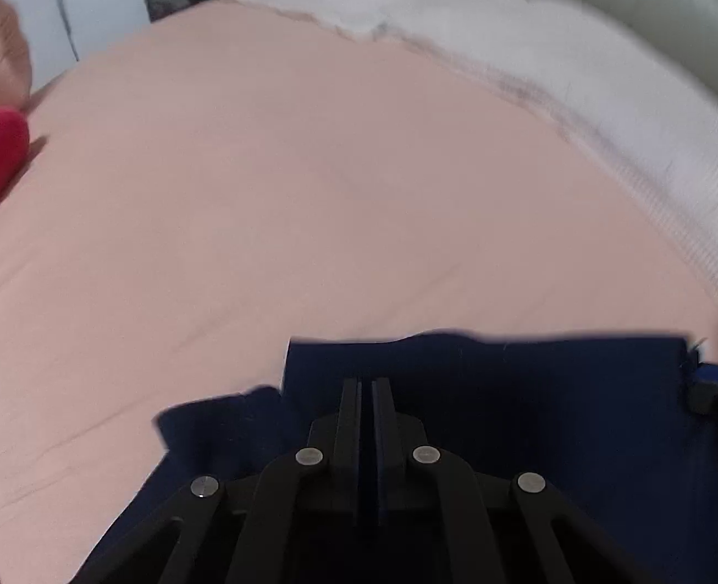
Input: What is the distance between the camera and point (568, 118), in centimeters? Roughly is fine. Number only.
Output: 29
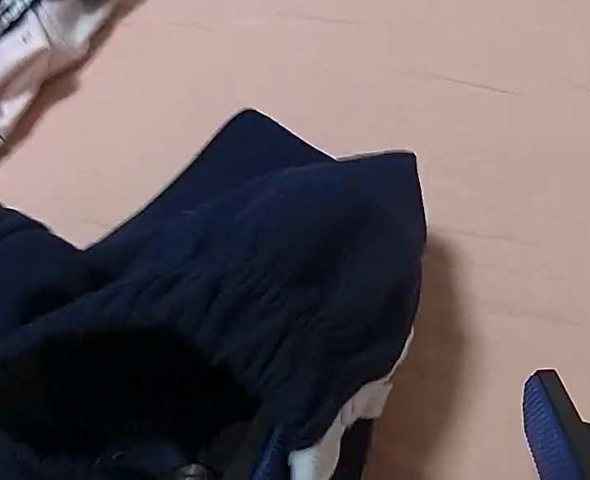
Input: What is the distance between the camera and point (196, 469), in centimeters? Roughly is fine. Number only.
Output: 8
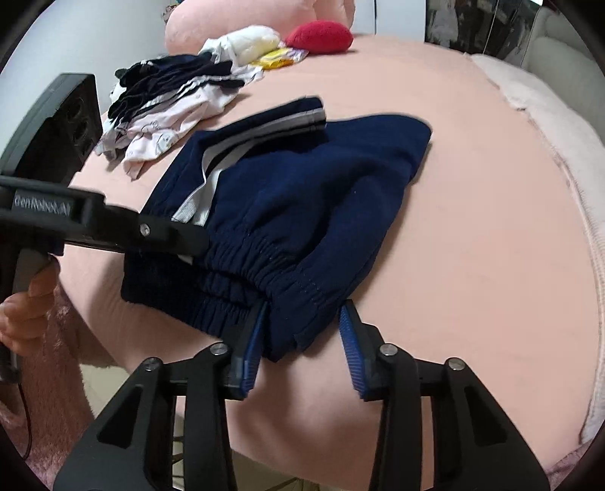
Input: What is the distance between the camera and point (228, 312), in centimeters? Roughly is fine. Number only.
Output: 13
